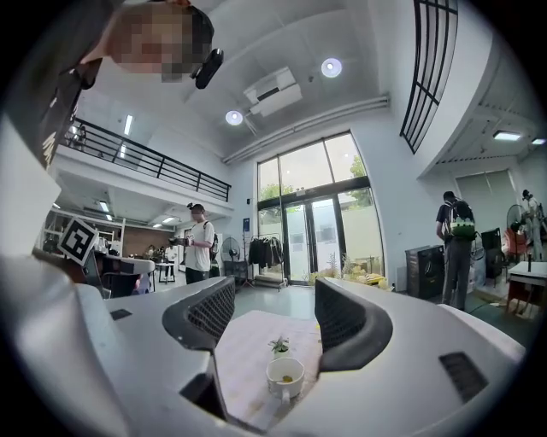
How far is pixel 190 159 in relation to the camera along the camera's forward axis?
346.1cm

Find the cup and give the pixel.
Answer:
(285, 375)

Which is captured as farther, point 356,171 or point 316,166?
point 316,166

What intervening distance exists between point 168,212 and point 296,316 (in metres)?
4.91

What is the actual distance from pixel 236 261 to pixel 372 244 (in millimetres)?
3606

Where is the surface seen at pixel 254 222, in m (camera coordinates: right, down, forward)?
(-0.609, 0.210, 4.030)

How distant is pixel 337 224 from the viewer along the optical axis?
2.99 m

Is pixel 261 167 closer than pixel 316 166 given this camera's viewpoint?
No

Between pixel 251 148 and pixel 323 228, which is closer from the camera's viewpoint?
pixel 323 228

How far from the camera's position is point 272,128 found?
13.275 feet

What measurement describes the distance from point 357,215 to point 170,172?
16.507ft

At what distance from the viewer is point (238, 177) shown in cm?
469.7

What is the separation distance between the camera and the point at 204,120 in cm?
375.5

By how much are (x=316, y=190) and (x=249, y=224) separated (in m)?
2.26

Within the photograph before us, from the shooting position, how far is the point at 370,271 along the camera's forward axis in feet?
7.45

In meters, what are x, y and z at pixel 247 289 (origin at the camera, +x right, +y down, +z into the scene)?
(-0.671, 1.913, 3.013)

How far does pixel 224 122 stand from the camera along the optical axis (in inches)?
155.37

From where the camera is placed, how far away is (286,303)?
7.090 feet
